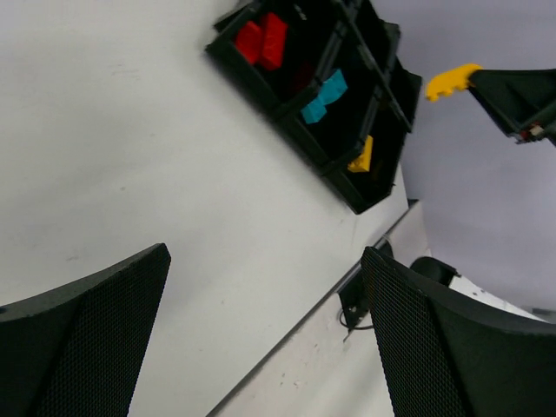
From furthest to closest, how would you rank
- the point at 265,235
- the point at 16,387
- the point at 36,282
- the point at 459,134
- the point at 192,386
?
the point at 459,134 → the point at 265,235 → the point at 192,386 → the point at 36,282 → the point at 16,387

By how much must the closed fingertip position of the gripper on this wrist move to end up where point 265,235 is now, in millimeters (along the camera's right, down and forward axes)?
(-10, 17, 317)

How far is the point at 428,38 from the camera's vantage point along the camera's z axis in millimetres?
660

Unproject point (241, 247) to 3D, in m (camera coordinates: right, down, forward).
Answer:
(-0.046, 0.047, 0.435)

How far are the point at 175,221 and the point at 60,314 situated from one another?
29.7 cm

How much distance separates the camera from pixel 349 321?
595mm

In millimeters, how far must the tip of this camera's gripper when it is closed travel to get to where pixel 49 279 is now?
233

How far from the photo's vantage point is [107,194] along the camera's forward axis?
1.041 feet

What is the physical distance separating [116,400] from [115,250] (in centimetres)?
24.3

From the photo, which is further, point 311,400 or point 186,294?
point 311,400

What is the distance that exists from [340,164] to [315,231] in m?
0.115

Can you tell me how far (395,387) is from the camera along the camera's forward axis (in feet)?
0.351

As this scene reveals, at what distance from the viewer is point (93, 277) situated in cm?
10.5

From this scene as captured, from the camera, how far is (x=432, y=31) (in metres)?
0.652

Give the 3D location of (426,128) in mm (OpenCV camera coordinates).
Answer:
(327, -181, 740)

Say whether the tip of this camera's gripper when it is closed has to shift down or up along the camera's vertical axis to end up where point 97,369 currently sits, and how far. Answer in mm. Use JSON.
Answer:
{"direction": "down", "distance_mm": 26}

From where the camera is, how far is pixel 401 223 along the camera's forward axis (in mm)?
762

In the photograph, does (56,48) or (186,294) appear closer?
(56,48)

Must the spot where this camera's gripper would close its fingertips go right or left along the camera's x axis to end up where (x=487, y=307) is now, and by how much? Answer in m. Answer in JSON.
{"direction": "right", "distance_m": 0.060}

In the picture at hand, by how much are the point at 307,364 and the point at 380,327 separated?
0.447m

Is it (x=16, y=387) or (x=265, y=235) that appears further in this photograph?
(x=265, y=235)

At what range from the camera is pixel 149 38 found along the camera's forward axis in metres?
0.346

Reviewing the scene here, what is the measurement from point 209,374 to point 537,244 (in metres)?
0.706

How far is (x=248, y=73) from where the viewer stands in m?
0.392

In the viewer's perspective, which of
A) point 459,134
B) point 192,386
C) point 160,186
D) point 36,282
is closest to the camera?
point 36,282

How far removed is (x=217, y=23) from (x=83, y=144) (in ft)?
0.697

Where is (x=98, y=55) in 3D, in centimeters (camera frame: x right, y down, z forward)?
(-16.5, -14.4, 31.1)
